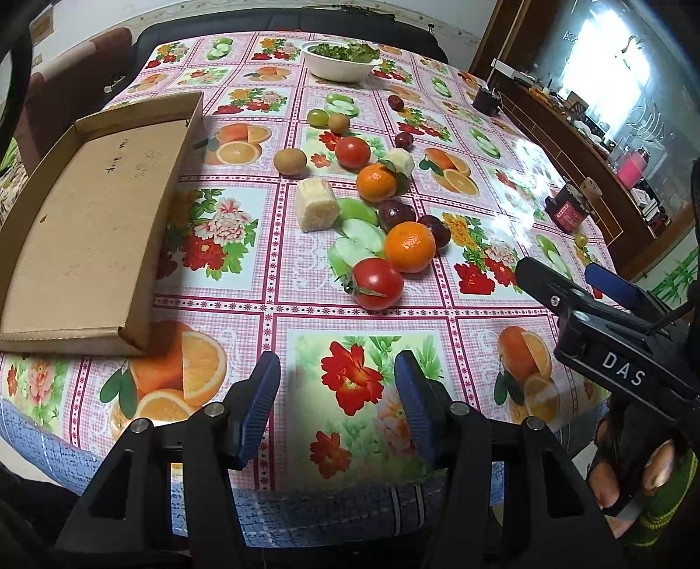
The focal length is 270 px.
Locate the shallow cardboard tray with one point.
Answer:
[88,228]

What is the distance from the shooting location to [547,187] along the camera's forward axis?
0.339m

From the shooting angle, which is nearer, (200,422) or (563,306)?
(200,422)

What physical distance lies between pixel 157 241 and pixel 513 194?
39.4cm

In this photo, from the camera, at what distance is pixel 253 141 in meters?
0.244

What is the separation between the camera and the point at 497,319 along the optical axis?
0.184 meters

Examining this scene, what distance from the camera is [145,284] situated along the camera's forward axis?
125 millimetres

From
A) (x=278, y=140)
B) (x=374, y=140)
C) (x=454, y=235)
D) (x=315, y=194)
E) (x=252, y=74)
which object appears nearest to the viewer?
(x=315, y=194)

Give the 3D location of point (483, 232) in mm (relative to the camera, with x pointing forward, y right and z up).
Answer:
(235, 145, 54)

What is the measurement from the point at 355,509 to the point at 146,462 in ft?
0.347

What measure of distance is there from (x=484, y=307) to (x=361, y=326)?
0.338 feet

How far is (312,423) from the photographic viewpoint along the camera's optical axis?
12.6cm

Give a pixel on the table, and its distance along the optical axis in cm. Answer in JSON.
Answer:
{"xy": [481, 306], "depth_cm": 18.8}

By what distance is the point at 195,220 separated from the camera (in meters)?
0.182

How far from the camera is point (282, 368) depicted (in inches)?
5.55

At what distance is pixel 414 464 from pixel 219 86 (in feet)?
1.666

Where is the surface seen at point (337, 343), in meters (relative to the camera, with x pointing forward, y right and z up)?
(0.155, 0.000, -0.033)

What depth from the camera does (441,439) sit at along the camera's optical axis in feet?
0.220

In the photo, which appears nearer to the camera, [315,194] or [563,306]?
[563,306]

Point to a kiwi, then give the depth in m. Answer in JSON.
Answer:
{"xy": [290, 161], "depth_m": 0.209}
